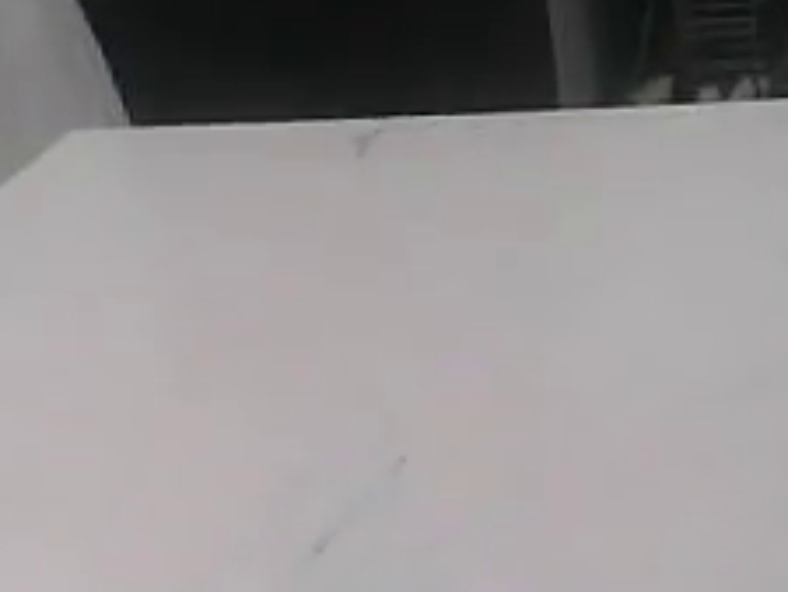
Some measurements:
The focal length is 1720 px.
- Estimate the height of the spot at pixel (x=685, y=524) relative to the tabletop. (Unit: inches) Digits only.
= 0.0
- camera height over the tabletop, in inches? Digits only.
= 8.9
